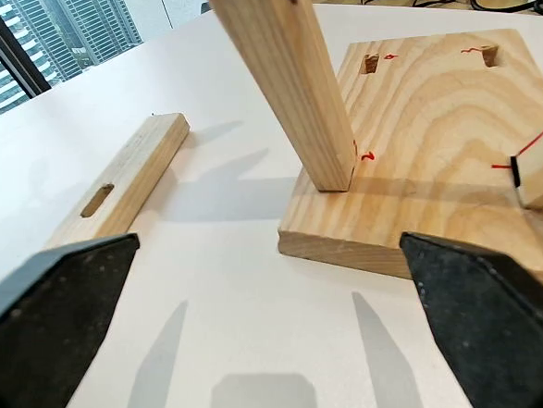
Looking at this photo, is point <163, 86> farther from the camera than point <430, 178>?
A) No
B) Yes
B
Find the distance between point <374, 317> and the camera.
A) 3.1 cm
B) 5.0 cm
C) 8.1 cm
D) 13.1 cm
D
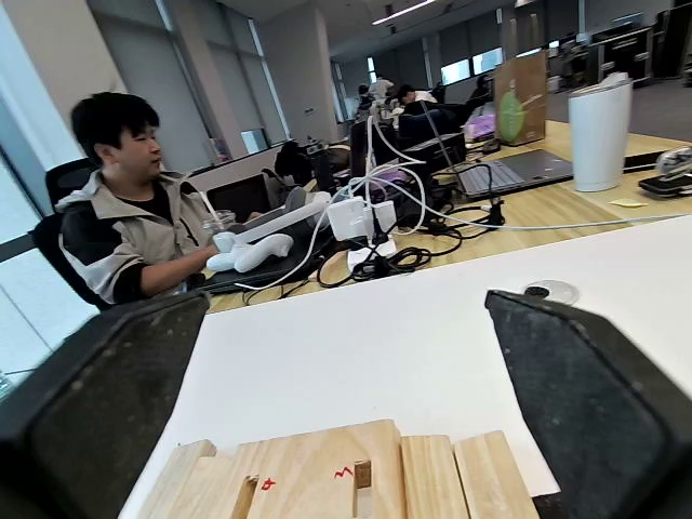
Looking at this photo, is point <446, 282> farther from the camera than point <516, 487>?
A) Yes
B) No
A
Find the distance between point <25, 116> and the camera.
A) 133.3 cm
B) 271.2 cm
C) 65.5 cm
D) 32.2 cm
A
